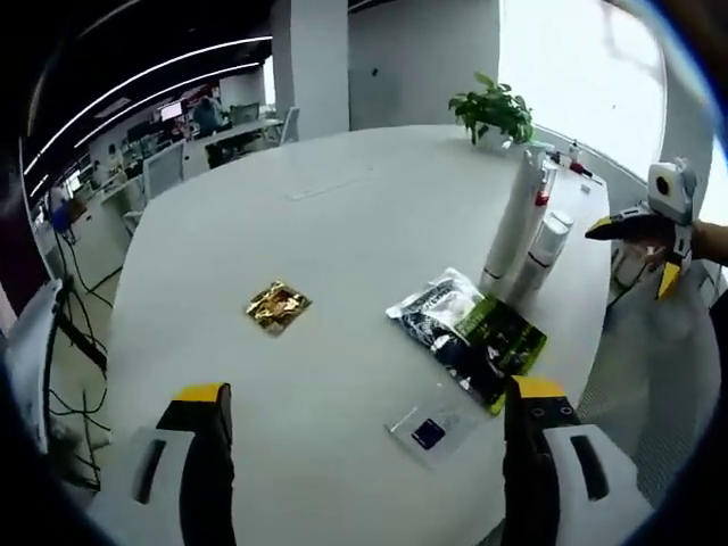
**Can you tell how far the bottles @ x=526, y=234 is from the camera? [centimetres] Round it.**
About 22 centimetres from the camera.

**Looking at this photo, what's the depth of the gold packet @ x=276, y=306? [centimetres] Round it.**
27 centimetres.

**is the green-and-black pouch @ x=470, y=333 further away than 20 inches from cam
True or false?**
False

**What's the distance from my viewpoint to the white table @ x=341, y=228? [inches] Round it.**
The depth is 15 inches.

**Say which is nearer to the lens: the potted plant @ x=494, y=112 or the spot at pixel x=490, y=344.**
The nearer one is the spot at pixel x=490, y=344.

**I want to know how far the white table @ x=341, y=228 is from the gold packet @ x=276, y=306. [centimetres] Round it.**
Around 18 centimetres, point to point.

